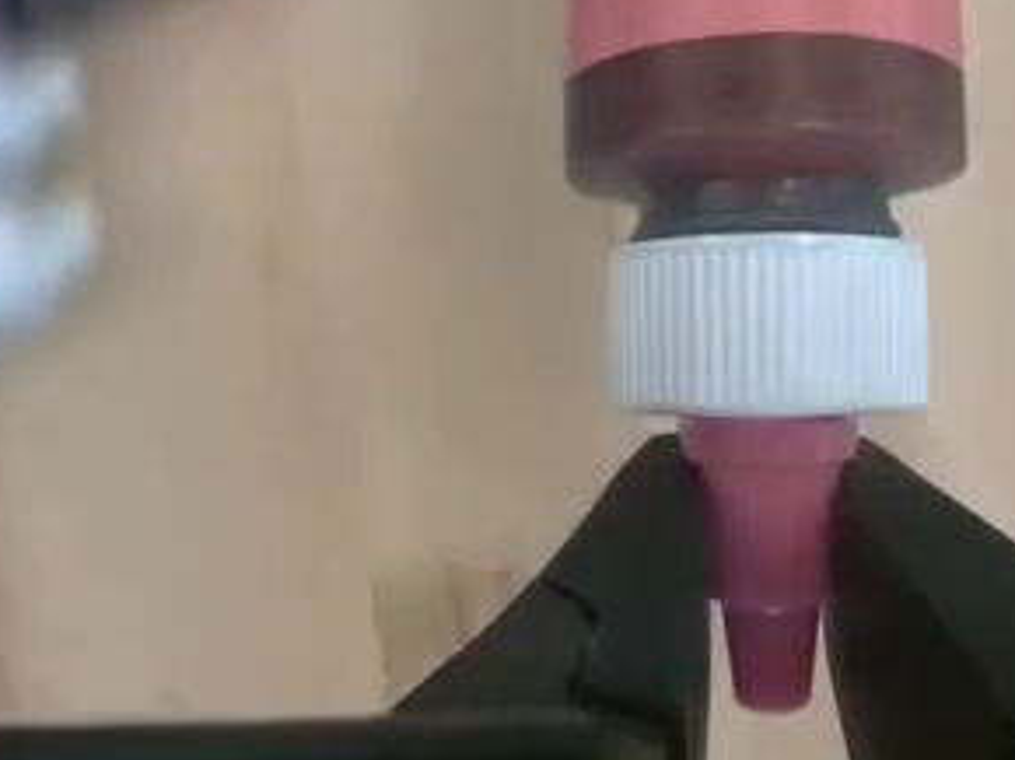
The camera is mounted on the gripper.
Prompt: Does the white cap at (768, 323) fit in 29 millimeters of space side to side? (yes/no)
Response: Yes.

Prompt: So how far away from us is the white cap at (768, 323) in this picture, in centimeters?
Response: About 8.9 centimeters.

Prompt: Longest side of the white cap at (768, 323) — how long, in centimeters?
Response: About 2.6 centimeters.

